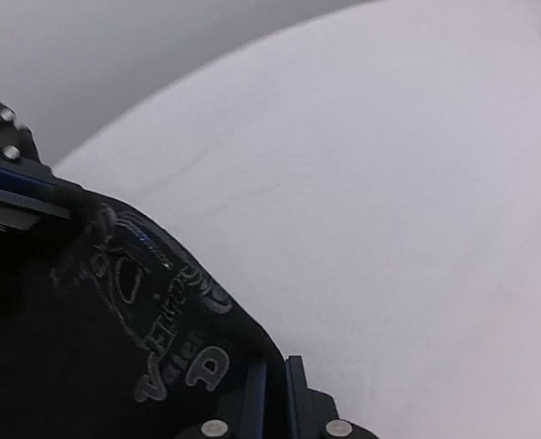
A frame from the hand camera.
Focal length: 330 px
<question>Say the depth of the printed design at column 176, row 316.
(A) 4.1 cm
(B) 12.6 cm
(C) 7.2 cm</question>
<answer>(B) 12.6 cm</answer>
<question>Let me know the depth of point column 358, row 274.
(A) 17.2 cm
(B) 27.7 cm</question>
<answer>(A) 17.2 cm</answer>
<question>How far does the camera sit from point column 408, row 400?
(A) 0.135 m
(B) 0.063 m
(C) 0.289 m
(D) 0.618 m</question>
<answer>(A) 0.135 m</answer>
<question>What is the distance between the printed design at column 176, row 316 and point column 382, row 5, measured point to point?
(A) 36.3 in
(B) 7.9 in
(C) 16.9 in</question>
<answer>(C) 16.9 in</answer>
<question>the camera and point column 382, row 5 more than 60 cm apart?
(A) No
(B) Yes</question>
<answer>(A) No</answer>
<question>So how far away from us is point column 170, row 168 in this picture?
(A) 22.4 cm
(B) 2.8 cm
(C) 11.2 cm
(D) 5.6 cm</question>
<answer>(A) 22.4 cm</answer>
